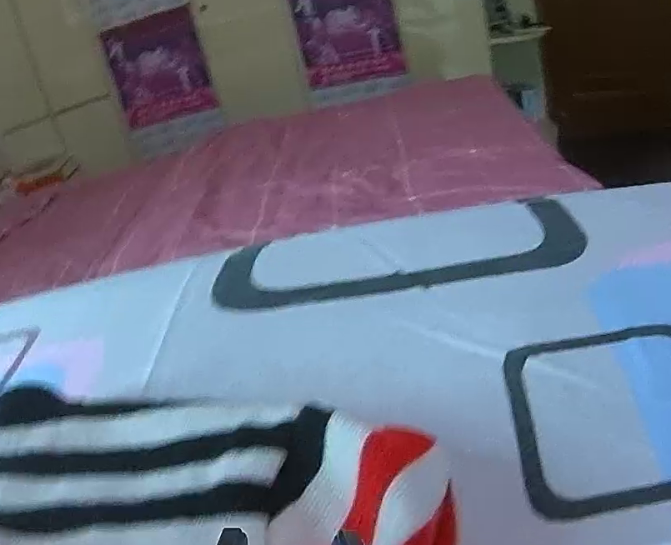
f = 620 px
From the camera's point of view, is the spot at pixel <129, 162> more than 5.2 m away? nope
need distance the spot at pixel <309, 300> to the spot at pixel <287, 173>
Answer in m. Round it. 1.0 m
Say which is nearer to the lens: the spot at pixel <201, 349> or the spot at pixel <127, 112>. the spot at pixel <201, 349>
Is the gap between the camera and the spot at pixel <309, 300> smaller than 0.2 m? nope
